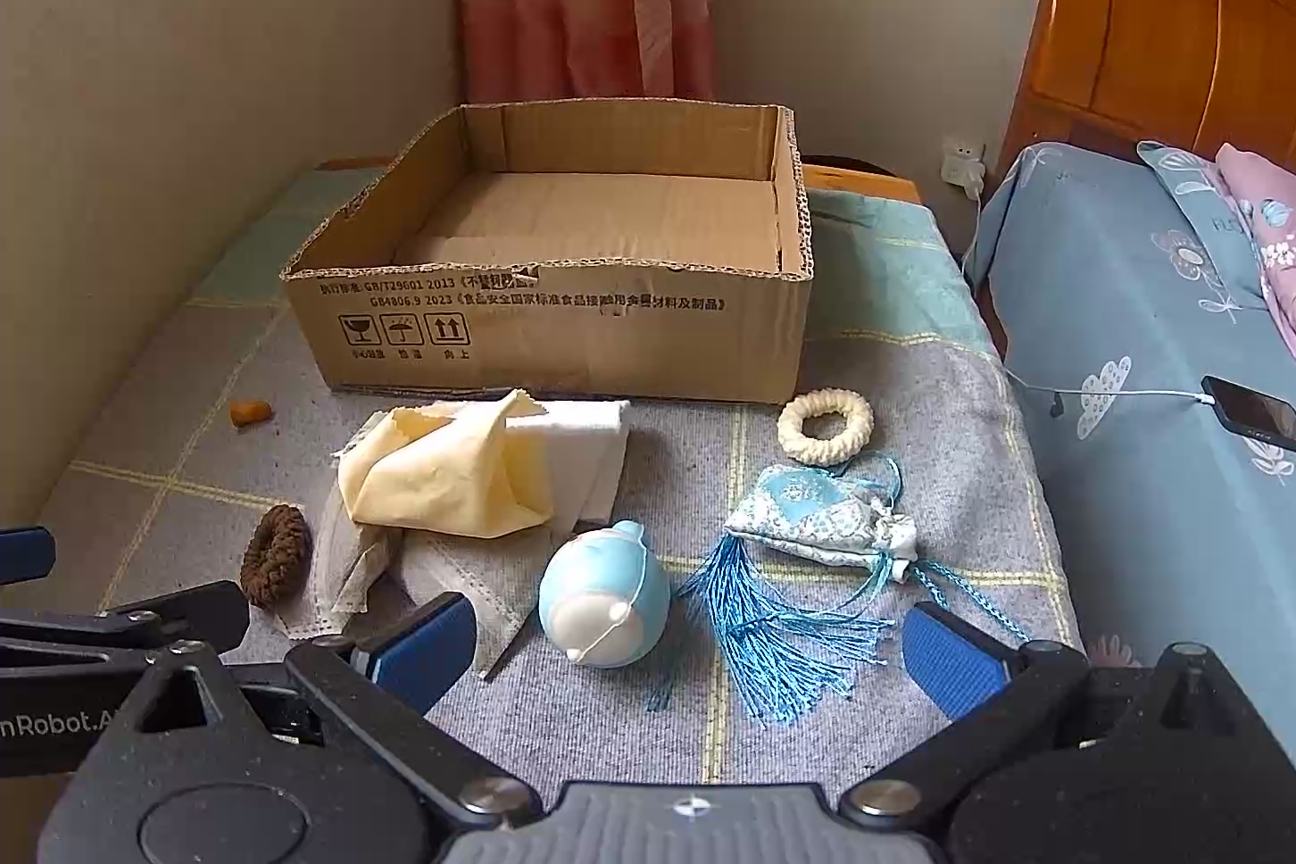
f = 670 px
0.02 m wide hole, the pale blue plush toy pass or not
(yes/no)

No.

Is it the cream cloth or the cream scrunchie at x=826, y=427 that's closer to the camera?

The cream cloth.

The charging phone and the blue tasselled pouch: which of them is farther from the lens?

The charging phone.

